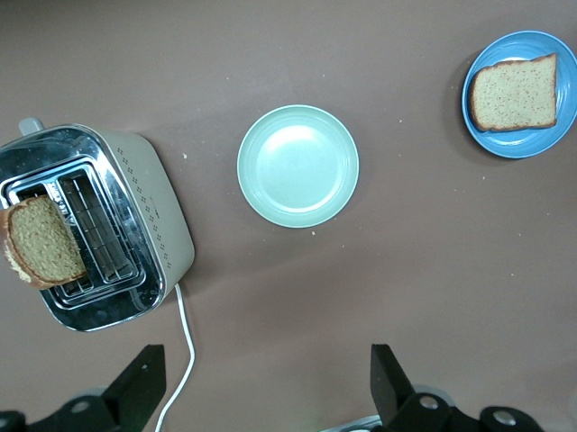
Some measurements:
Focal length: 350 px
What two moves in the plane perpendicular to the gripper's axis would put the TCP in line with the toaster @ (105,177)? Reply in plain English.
To center the toaster @ (105,177) on the tool axis, the gripper moves 8.2 in left and 3.5 in up.
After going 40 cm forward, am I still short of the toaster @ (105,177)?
no
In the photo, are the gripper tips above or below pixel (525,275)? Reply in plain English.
In the photo, the gripper tips are below pixel (525,275).
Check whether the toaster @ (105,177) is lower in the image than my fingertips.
No.
